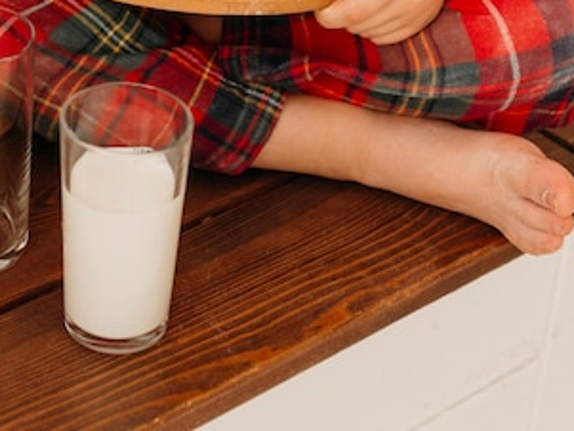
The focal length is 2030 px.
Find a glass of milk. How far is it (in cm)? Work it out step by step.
Pixel: (121, 212)
Edge pixels: (113, 351), (128, 82)
Apparent size = √((128 − 113)² + (351 − 82)²) = 269 px
Real size ≈ 14.4 cm
Distance from the camera = focal length × real size / apparent size = 2030 × 14.4 / 269 = 108.7 cm
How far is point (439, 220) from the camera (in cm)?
124.7
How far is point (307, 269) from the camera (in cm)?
120.6
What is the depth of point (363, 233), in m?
1.236
